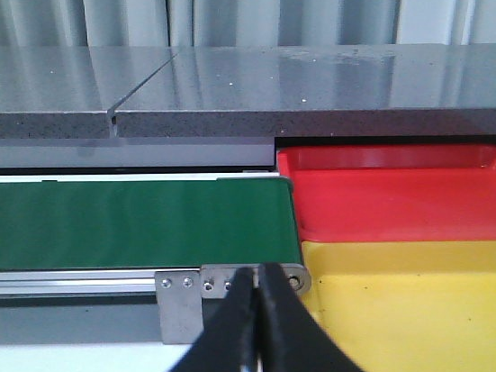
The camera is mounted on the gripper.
- Which way should the green conveyor belt seen at x=47, y=225 slide to get closer to the centre of the photo, left or right?
- Right.
- If this image is rotated 90 degrees clockwise, would the green conveyor belt seen at x=47, y=225 end up below or above the gripper?
- Above.
